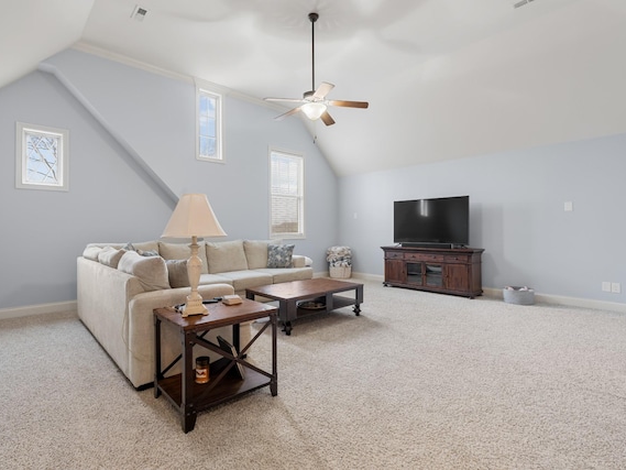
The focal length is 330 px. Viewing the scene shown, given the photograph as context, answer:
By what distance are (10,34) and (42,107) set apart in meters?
1.40

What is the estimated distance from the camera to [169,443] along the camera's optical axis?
5.46ft

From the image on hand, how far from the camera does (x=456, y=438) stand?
174cm

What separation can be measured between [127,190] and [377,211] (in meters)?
4.65

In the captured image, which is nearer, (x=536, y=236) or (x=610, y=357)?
(x=610, y=357)

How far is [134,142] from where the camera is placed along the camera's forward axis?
457 centimetres

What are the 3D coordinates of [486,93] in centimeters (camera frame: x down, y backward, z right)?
(-201, -475, 245)

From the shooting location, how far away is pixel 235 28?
3796mm

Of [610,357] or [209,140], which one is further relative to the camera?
[209,140]

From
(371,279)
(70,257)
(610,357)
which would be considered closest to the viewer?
(610,357)

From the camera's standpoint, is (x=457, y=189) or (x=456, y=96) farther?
(x=457, y=189)

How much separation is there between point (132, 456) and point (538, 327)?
157 inches

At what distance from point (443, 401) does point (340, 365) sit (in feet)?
2.63

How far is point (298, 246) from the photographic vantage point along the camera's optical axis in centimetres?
685

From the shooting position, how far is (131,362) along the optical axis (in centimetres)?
218

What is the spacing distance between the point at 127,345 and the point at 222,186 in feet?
12.2

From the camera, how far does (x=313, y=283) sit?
427 centimetres

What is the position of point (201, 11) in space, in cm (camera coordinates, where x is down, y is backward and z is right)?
(-238, -347, -119)

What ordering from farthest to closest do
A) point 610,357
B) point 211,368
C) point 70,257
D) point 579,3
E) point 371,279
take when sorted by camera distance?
1. point 371,279
2. point 70,257
3. point 579,3
4. point 610,357
5. point 211,368

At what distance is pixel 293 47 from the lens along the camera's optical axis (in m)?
4.24

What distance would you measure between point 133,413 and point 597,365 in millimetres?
3418

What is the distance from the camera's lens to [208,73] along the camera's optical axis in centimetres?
497

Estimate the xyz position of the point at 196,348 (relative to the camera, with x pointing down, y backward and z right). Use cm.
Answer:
(82, -237, -85)
